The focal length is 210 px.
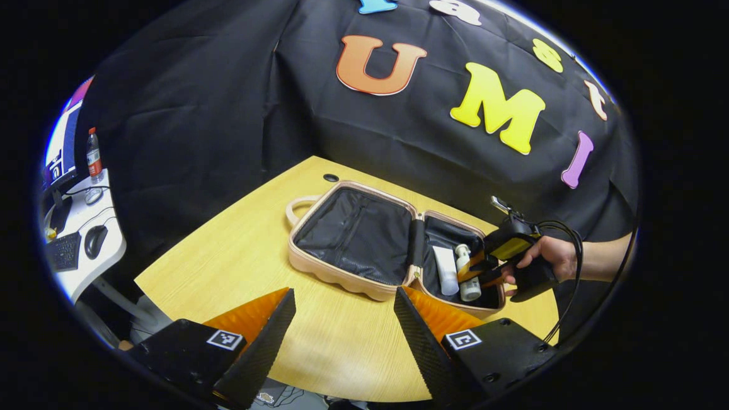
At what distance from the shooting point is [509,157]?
0.587 m

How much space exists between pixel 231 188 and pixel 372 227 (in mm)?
668

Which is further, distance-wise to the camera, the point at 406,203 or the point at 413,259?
the point at 406,203

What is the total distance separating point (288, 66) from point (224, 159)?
1.604 feet

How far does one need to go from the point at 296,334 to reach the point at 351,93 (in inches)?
30.16

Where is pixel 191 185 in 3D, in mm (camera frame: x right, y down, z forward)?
(-668, -93, 571)

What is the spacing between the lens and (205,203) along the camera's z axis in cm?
65.2

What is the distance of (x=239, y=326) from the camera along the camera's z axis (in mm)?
74

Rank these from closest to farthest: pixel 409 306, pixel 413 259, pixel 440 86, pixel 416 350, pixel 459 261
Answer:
pixel 416 350 < pixel 409 306 < pixel 413 259 < pixel 459 261 < pixel 440 86

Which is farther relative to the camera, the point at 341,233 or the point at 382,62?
the point at 382,62

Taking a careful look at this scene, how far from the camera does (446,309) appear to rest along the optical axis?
0.348 ft

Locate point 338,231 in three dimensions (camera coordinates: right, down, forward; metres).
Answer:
(-0.048, 0.055, 0.365)

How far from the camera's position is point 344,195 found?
1.570 feet

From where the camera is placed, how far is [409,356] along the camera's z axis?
230mm

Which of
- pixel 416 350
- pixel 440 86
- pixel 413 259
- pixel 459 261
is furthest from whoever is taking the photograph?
pixel 440 86

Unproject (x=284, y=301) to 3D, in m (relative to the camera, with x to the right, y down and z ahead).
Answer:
(-0.053, 0.074, 0.114)

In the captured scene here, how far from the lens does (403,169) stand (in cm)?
72.1

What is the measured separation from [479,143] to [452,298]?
0.573 m

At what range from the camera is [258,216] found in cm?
39.7

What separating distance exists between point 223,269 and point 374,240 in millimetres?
283

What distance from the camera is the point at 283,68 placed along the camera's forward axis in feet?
1.871

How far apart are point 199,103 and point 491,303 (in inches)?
41.84
